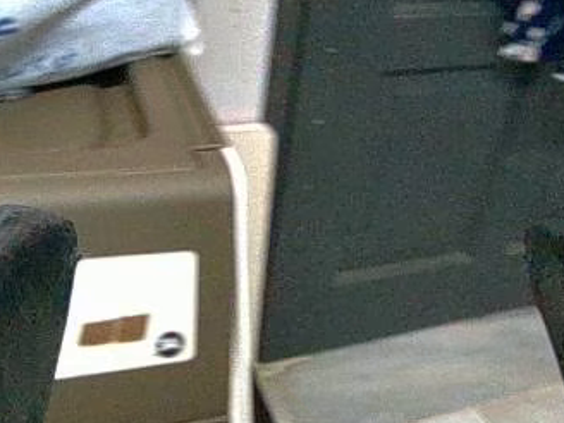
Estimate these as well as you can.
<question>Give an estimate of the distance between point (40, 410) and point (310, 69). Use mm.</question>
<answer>754mm</answer>
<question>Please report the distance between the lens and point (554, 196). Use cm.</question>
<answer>111.7cm</answer>
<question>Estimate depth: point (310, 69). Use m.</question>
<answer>0.818m</answer>
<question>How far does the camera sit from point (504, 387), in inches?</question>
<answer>44.2in</answer>
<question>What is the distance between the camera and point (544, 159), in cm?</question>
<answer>105.4cm</answer>
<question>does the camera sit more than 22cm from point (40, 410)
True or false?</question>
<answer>false</answer>
